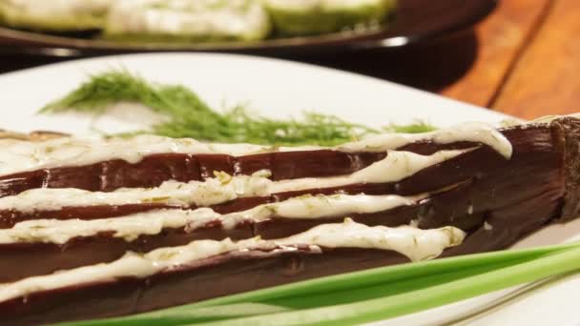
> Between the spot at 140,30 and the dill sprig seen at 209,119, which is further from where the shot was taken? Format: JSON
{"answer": "spot at 140,30"}
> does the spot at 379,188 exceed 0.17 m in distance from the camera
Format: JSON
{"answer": true}
